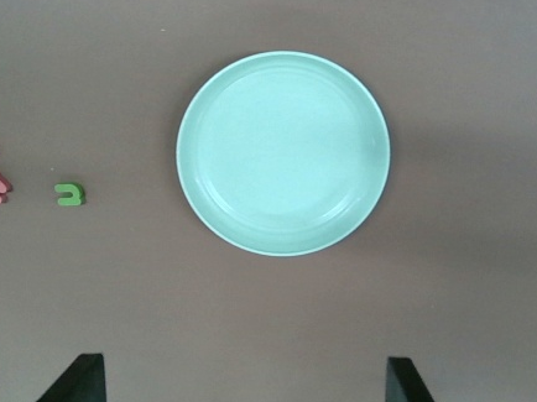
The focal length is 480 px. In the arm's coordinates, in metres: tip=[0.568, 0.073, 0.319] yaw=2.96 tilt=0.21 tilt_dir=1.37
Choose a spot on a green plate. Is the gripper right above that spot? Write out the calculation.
Green plate: pixel (281, 152)
Where the gripper would land: (267, 150)
Gap right in the picture ≈ 0.014 m
Gap up in the picture ≈ -0.003 m
Picture right, in the arm's axes = (cos(yaw), sin(yaw)) = (cos(2.96), sin(2.96)) = (-0.984, 0.181)
Picture up, in the arm's axes = (-sin(yaw), cos(yaw)) = (-0.181, -0.984)
Move = gap right × picture right + gap up × picture up = 0.014 × (-0.984, 0.181) + (-0.003) × (-0.181, -0.984) = (-0.013, 0.005) m
New position = tip + move = (0.568, 0.073) + (-0.013, 0.005) = (0.555, 0.078) m
Distance to move = √((-0.013)² + 0.005²) = 0.014 m
Lined up (within 0.02 m)? 0.014 < 0.02, so yes
